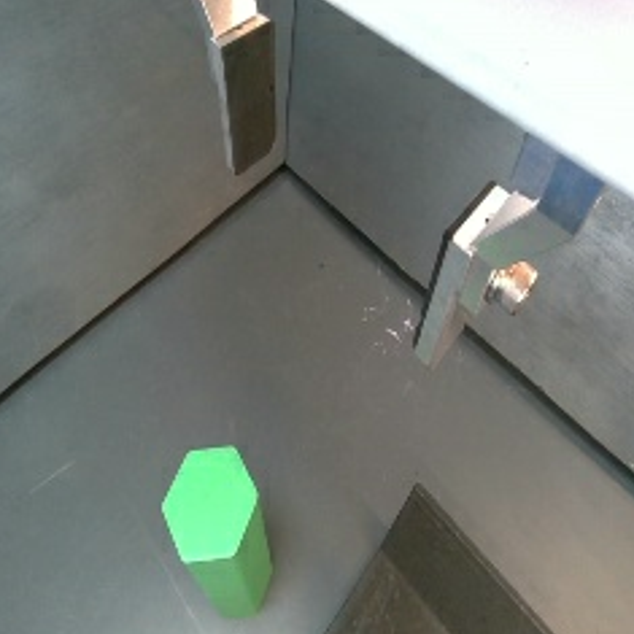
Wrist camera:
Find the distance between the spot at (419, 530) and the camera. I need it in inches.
Approx. 10 in
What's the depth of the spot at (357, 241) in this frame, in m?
Approx. 0.39 m
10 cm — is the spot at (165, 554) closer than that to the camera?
No
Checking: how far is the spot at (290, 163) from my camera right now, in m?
Approx. 0.43 m
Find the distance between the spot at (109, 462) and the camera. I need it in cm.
Approx. 29 cm
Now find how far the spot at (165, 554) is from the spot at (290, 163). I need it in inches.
Approx. 11 in
